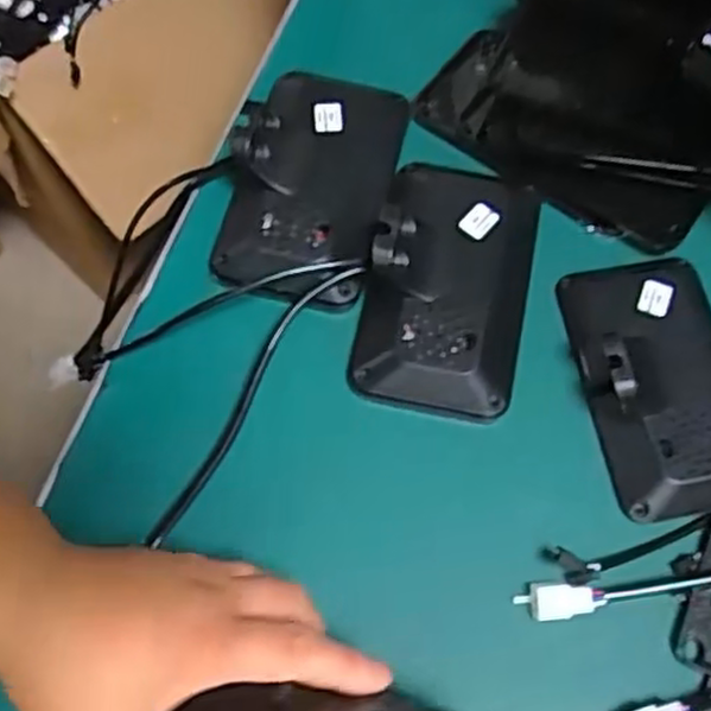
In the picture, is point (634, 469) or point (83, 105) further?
point (83, 105)

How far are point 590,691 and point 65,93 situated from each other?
0.830 metres

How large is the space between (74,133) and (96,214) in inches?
3.51

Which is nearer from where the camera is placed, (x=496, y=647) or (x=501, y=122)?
(x=496, y=647)

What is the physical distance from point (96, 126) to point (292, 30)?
12.21 inches

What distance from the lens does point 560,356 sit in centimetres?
50.7

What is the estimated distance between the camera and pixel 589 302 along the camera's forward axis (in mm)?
509

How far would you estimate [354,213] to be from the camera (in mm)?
510

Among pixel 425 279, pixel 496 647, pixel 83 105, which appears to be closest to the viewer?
pixel 496 647

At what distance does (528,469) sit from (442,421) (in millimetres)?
55

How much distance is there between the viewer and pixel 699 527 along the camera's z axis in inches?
18.25

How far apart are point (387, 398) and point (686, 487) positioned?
0.554 feet

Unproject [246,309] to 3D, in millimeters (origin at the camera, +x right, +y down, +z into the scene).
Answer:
(-65, -27, 515)

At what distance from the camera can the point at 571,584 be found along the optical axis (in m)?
0.440

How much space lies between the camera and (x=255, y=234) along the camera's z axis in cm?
50.9

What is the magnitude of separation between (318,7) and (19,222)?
3.008 feet

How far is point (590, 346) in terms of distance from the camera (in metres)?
0.503

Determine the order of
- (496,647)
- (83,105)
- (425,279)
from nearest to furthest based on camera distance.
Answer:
(496,647) < (425,279) < (83,105)

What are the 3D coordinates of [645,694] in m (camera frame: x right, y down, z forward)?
(0.146, 0.172, 0.430)

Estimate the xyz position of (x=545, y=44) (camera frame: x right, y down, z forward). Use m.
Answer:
(0.122, -0.200, 0.553)

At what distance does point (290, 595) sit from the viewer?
387 millimetres

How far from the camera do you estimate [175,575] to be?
1.215 feet
